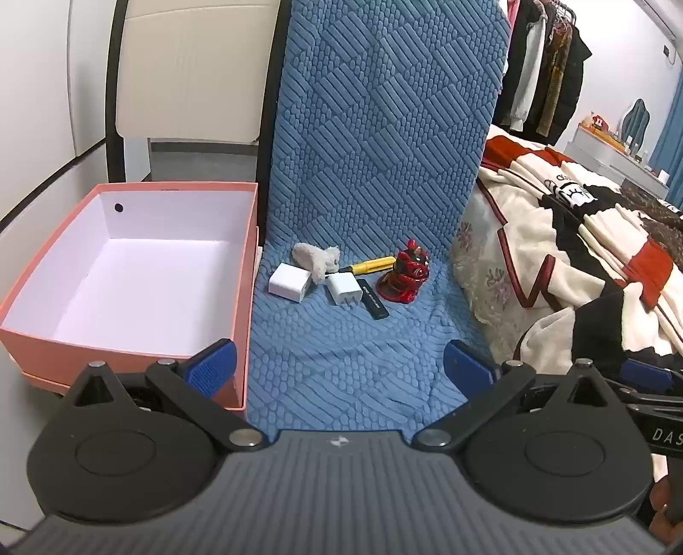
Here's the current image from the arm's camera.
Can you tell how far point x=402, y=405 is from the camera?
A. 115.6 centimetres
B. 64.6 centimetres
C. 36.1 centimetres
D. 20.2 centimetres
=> C. 36.1 centimetres
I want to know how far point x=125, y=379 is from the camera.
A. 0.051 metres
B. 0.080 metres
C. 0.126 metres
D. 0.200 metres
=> B. 0.080 metres
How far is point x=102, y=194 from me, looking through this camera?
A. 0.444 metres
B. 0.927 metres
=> A. 0.444 metres
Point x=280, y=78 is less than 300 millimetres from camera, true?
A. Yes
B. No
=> B. No
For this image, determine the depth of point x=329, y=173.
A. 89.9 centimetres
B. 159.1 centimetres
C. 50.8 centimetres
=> C. 50.8 centimetres
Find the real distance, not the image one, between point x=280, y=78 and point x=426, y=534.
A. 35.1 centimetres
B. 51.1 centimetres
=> B. 51.1 centimetres
